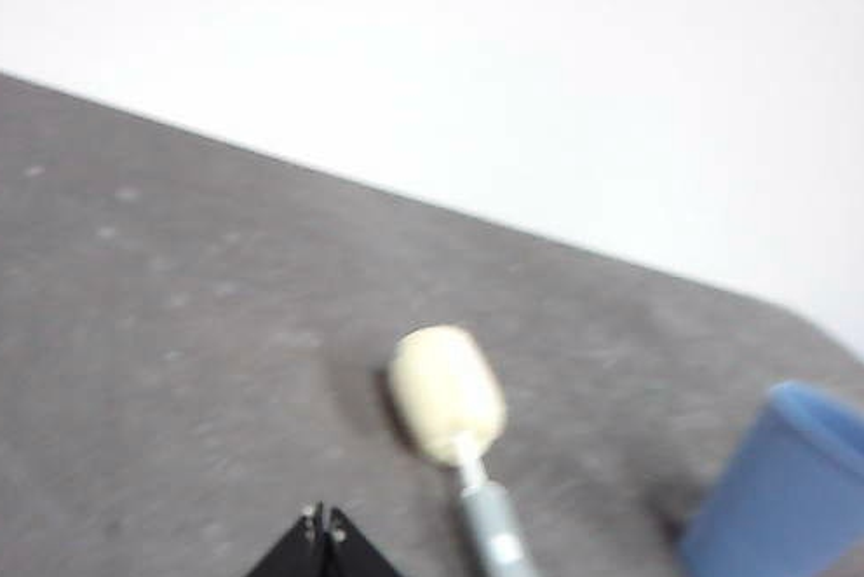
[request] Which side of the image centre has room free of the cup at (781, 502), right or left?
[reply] left
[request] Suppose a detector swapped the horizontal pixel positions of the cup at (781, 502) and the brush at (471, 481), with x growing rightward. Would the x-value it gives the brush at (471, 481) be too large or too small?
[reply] too large
